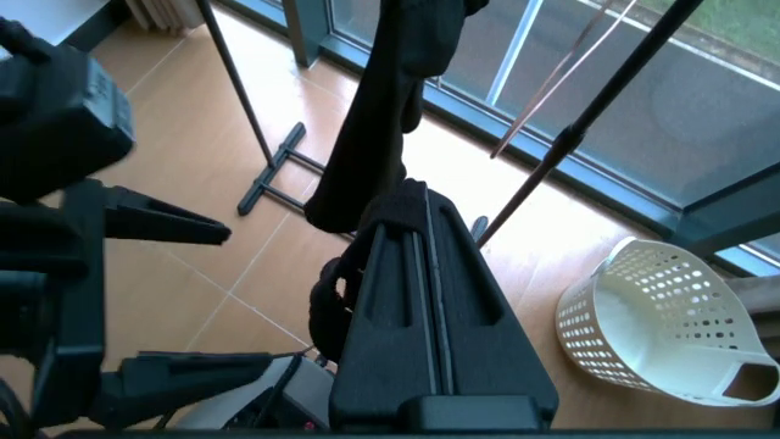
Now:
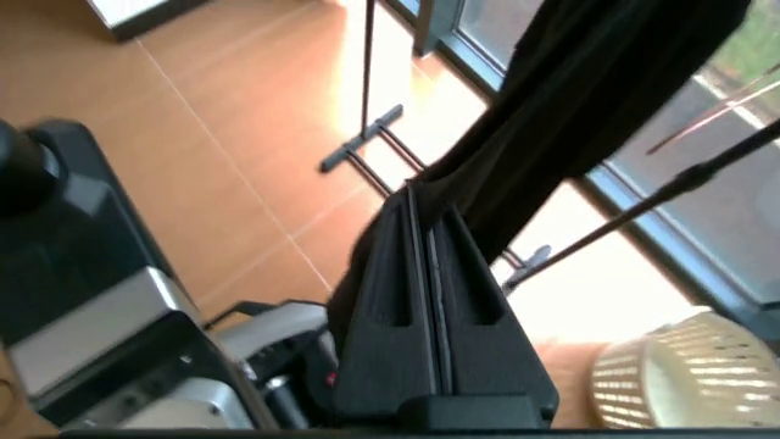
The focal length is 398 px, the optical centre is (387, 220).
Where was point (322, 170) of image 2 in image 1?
[241, 213]
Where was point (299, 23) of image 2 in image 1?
[172, 69]
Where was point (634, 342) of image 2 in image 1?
[582, 287]
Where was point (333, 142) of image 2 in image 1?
[244, 181]
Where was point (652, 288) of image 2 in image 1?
[589, 225]
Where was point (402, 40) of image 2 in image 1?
[282, 56]
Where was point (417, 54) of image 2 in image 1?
[302, 66]
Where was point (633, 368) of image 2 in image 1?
[587, 314]
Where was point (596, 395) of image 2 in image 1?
[568, 345]
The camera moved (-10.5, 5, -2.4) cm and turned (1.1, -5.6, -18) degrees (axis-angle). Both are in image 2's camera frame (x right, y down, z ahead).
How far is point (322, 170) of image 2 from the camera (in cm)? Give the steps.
Match in image 1: (241, 213)
Lens distortion: small
With the camera's turn undone = (241, 213) rotated by (-1.1, 5.6, 18) degrees = (291, 183)
Parallax in x = 291 - 322 = -31 px
Pixels from centre = 291 - 387 = -96 px
Depth = (focal length · move right - pixels from centre · move ahead) / parallax = (398 · (-10.5) - (-96) · (-2.4)) / (-31) = (-4179 - 230.4) / (-31) = -4409.4 / (-31) = 142.2 cm
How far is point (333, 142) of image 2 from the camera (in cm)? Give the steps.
Match in image 1: (244, 181)
Lens distortion: small
With the camera's turn undone = (244, 181) rotated by (-1.1, 5.6, 18) degrees = (303, 155)
Parallax in x = 303 - 333 = -30 px
Pixels from centre = 303 - 387 = -84 px
Depth = (focal length · move right - pixels from centre · move ahead) / parallax = (398 · (-10.5) - (-84) · (-2.4)) / (-30) = (-4179 - 201.6) / (-30) = -4380.6 / (-30) = 146.0 cm
